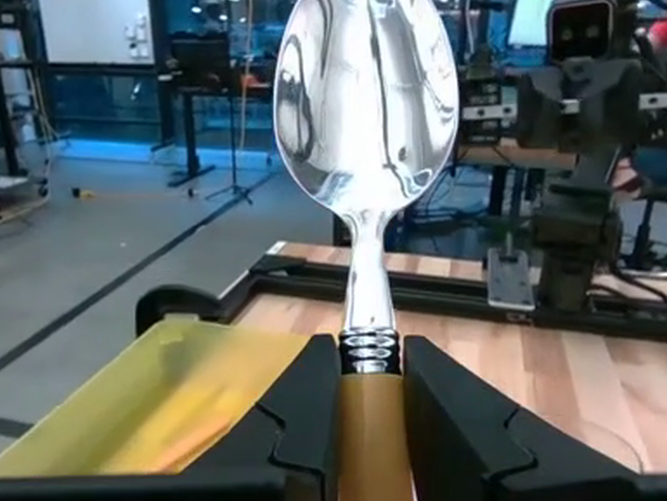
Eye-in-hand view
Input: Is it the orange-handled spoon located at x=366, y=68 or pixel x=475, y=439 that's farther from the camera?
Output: The farther one is the orange-handled spoon located at x=366, y=68.
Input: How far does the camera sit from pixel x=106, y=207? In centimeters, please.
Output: Approximately 364 centimeters.
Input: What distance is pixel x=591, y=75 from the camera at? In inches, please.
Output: It's 16 inches away.
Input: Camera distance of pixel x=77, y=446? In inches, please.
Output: Close to 15 inches.
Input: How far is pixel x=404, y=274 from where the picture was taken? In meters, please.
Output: 0.71 meters or so.
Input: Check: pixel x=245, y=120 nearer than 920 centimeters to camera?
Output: Yes.
